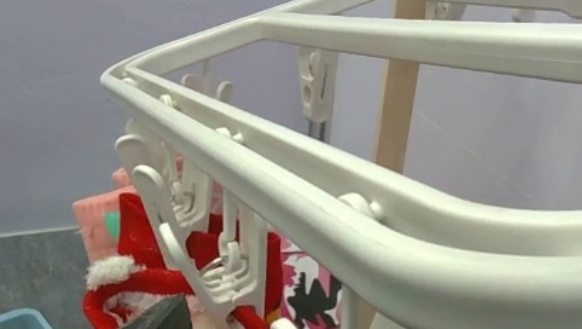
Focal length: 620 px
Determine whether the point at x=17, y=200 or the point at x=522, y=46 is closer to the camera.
the point at x=522, y=46
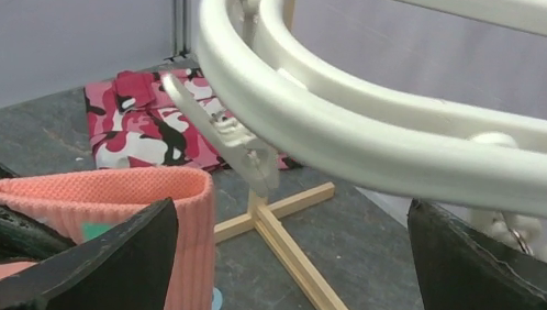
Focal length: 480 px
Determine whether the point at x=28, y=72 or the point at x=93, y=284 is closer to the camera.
the point at x=93, y=284
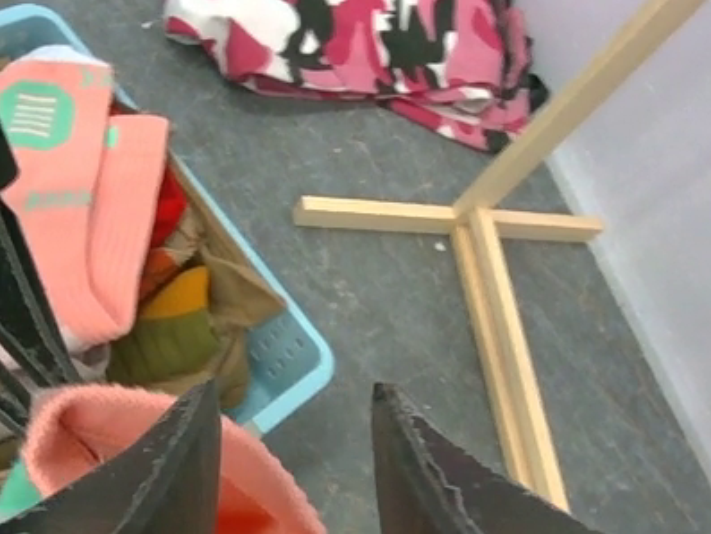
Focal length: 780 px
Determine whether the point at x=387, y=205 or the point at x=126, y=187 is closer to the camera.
the point at x=126, y=187
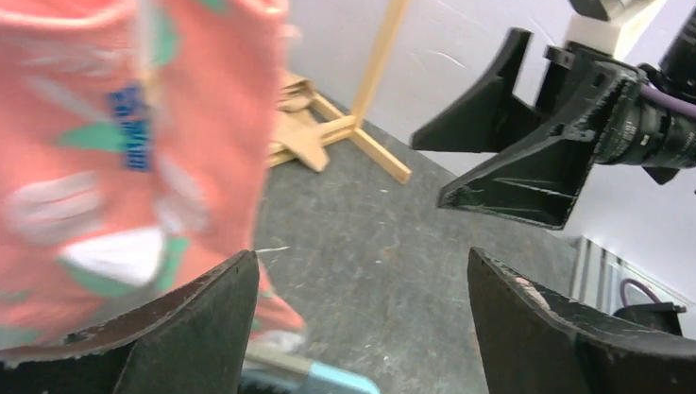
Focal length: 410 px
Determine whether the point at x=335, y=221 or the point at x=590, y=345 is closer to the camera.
the point at x=590, y=345
